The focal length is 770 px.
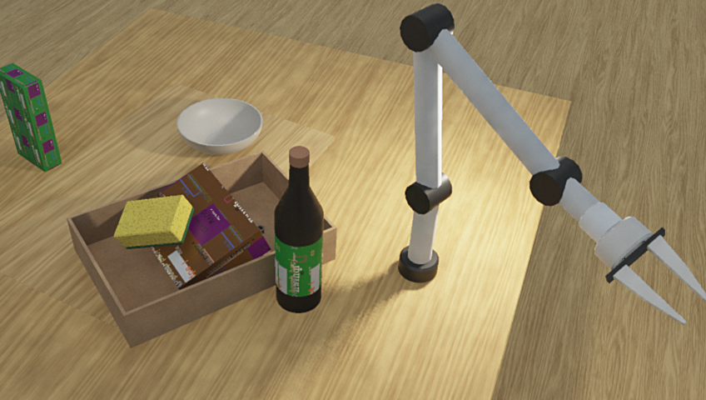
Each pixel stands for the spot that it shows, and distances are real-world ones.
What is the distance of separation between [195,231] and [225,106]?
1.491 ft

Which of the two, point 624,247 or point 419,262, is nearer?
point 624,247

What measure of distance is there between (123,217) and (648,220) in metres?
1.977

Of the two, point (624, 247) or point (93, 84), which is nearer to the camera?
point (624, 247)

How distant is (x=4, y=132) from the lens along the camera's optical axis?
1.608 meters

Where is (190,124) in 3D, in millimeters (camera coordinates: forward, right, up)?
(1620, -344, 159)

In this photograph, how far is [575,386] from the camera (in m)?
2.110

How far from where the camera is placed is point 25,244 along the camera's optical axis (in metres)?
1.356

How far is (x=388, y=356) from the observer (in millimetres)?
1204

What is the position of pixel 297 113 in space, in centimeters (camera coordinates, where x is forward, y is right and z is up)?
(171.4, -12.4, 19.2)

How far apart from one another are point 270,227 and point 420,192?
0.337 metres

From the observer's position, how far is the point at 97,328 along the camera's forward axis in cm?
121.9

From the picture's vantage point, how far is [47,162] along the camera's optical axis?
1.507 m

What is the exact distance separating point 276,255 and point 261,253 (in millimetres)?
81

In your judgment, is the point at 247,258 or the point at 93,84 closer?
the point at 247,258

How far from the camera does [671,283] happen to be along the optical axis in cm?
243.3

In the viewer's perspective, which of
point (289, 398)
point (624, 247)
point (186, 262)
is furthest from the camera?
point (186, 262)

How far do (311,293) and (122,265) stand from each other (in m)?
0.342

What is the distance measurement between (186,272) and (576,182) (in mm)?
616

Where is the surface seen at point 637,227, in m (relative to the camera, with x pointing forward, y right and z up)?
(1.022, 0.379, -0.036)

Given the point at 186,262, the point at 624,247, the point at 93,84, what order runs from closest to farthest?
the point at 624,247
the point at 186,262
the point at 93,84

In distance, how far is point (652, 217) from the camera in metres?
2.682

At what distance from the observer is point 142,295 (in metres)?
1.273
